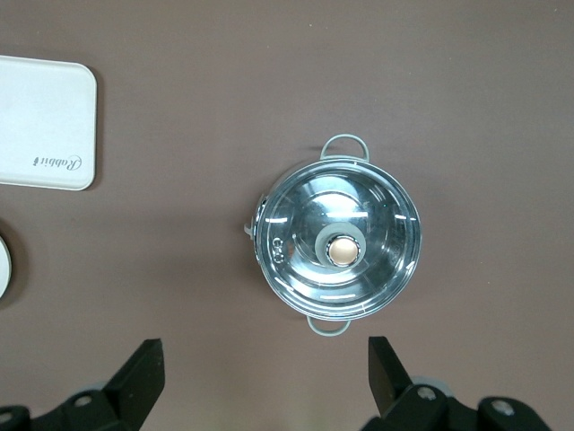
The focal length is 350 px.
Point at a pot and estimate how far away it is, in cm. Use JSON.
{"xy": [334, 231], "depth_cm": 47.9}
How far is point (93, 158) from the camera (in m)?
0.609
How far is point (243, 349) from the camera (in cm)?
65.9
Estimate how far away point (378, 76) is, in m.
0.589
